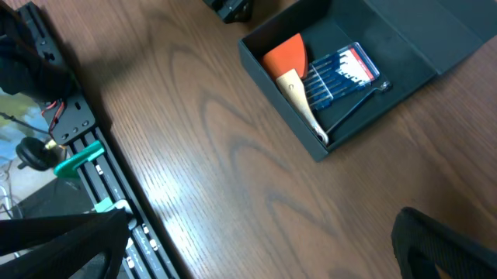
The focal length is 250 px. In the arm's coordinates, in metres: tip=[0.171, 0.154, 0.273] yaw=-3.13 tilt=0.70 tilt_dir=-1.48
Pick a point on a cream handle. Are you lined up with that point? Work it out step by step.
Cream handle: at (289, 81)
Where the gripper would land, going straight down: (259, 214)
Error right in the image: about 0.046 m
Error up in the image: about 0.191 m
Image right, in the arm's axes = (cos(yaw), sin(yaw)) = (cos(-3.13), sin(-3.13)) = (-1.000, -0.012)
Image up, in the arm's axes = (-sin(yaw), cos(yaw)) = (0.012, -1.000)
Move = error right * image right + error up * image up = 0.046 * (-1.000, -0.012) + 0.191 * (0.012, -1.000) = (-0.044, -0.192) m
Target = tip + move = (0.171, 0.154) + (-0.044, -0.192) = (0.127, -0.038) m
Distance to move = sqrt((-0.044)^2 + (-0.192)^2) = 0.197 m
Lined up (within 0.02 m)? 0.197 >= 0.02, so no
